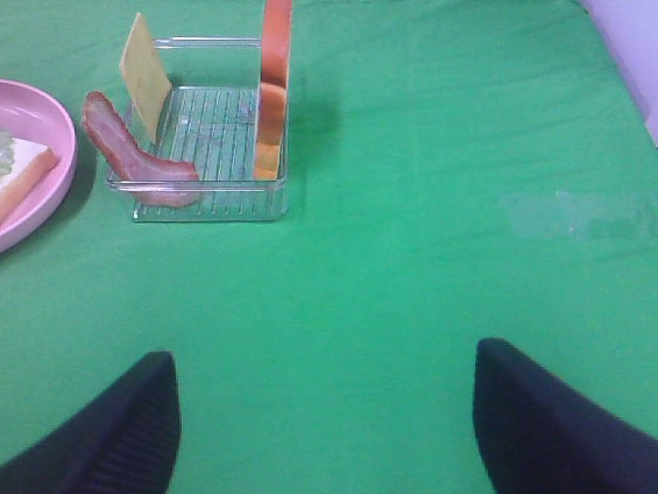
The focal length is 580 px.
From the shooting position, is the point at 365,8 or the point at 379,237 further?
the point at 365,8

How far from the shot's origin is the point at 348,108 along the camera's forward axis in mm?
553

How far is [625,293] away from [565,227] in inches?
2.64

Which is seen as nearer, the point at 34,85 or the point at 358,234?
the point at 358,234

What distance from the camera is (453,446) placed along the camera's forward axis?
358 mm

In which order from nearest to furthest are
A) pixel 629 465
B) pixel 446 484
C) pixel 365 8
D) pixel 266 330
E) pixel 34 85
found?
1. pixel 629 465
2. pixel 446 484
3. pixel 266 330
4. pixel 34 85
5. pixel 365 8

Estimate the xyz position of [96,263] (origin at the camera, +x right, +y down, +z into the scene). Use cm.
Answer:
(-17.4, 1.3, 43.5)

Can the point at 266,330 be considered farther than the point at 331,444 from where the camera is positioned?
Yes

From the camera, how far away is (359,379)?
0.38 metres

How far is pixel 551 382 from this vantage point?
99 millimetres

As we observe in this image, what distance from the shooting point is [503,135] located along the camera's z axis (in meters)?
0.53

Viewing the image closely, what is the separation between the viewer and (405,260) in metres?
0.44

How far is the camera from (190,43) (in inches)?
23.53

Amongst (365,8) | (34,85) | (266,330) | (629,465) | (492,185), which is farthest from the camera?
(365,8)

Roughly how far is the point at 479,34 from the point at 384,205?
27.8 cm

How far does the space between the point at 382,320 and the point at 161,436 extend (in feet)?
1.02

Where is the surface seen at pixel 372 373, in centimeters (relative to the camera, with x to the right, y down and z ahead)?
(2.8, 8.3, 38.6)

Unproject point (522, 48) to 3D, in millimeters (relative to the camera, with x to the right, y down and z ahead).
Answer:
(204, -210, 620)

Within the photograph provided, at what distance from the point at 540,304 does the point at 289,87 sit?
313mm

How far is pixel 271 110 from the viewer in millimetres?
417

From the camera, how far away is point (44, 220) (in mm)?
447

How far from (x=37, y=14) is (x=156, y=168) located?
0.33 m

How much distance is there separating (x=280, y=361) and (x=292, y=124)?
0.24 m
